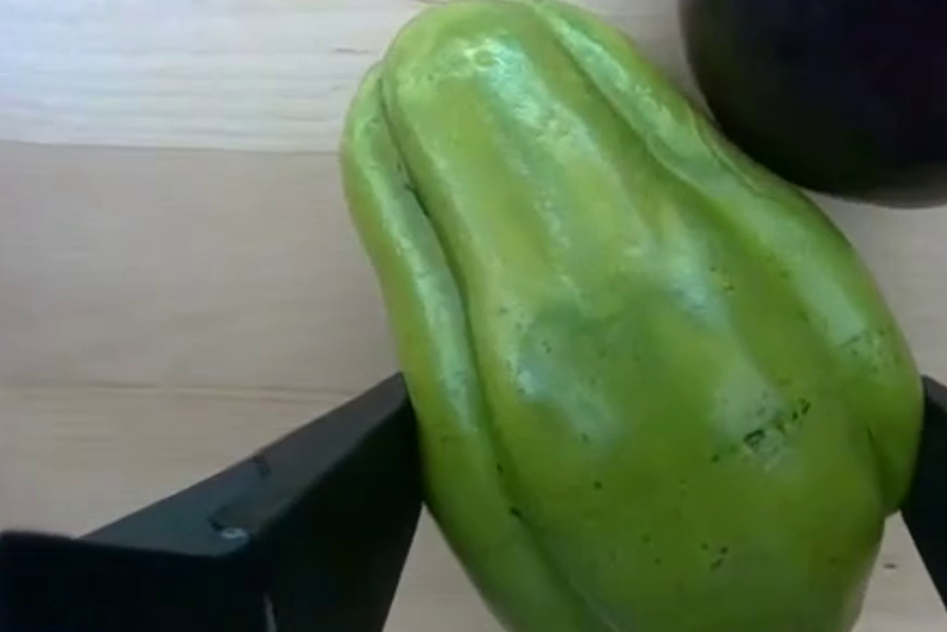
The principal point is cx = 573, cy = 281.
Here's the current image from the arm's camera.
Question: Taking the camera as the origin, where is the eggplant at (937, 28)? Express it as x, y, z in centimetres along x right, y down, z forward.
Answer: (3.8, -2.6, 7.2)

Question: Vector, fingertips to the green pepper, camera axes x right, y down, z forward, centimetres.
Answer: (-0.1, -1.0, -2.9)

